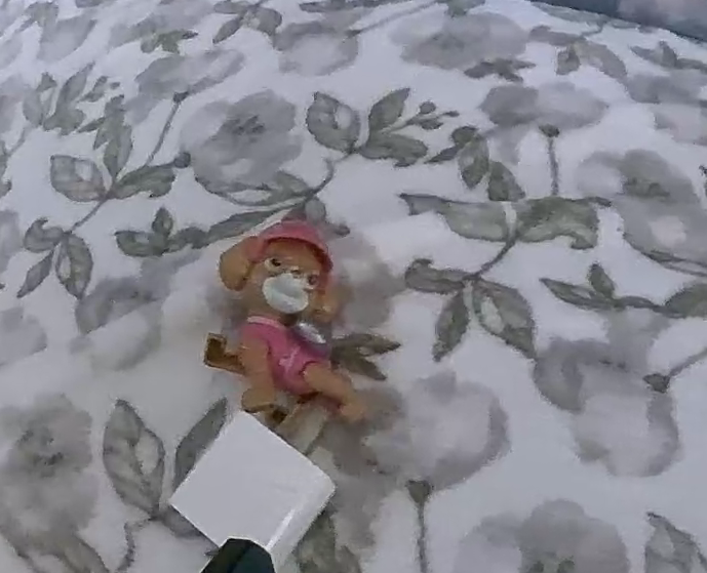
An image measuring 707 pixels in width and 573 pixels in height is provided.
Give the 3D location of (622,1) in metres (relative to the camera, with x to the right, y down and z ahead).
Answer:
(0.160, -0.192, 0.353)

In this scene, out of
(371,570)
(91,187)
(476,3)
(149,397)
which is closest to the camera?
(371,570)

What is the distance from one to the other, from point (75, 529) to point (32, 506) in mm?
25

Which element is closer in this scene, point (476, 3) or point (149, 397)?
point (149, 397)

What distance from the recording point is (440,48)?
351mm

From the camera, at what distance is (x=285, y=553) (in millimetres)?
201

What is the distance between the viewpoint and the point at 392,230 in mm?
279

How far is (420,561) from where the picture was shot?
0.202 metres

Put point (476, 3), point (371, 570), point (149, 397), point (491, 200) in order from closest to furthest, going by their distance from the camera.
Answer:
point (371, 570), point (149, 397), point (491, 200), point (476, 3)

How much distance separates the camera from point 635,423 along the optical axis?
0.713 ft

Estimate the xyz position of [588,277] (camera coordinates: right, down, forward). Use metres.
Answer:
(0.099, -0.005, 0.255)

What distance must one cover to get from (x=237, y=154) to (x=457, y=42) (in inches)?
5.68

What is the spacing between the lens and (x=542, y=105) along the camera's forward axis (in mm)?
317

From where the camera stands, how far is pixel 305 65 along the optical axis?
13.98 inches

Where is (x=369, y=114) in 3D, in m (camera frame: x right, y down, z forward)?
(0.005, -0.090, 0.324)

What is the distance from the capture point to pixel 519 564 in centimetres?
19.6

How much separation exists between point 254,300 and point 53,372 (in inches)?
4.20

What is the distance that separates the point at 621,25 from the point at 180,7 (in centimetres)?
30.3

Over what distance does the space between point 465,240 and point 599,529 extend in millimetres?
135

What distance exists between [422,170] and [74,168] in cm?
19.8

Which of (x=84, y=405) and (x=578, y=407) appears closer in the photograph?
(x=578, y=407)

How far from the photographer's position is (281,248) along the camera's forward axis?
0.786 feet

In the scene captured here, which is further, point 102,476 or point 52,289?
point 52,289
